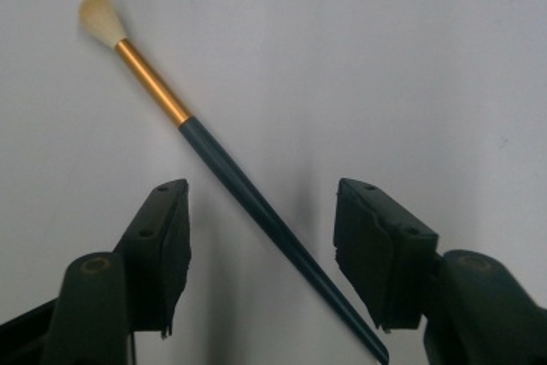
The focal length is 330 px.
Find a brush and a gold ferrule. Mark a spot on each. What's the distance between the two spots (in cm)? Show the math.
Brush: pixel (98, 17), depth ≈ 11.1 cm
Gold ferrule: pixel (167, 101), depth ≈ 11.2 cm
Offset in the image plane ≈ 3.7 cm
Depth offset = 11.2 − 11.1 = 0.1 cm
Straight-line distance = √(offset in the image plane² + depth offset²) = √(3.7² + 0.1²) = 3.7 cm
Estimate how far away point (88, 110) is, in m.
0.117
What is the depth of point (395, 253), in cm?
6.7
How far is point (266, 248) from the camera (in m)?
0.118
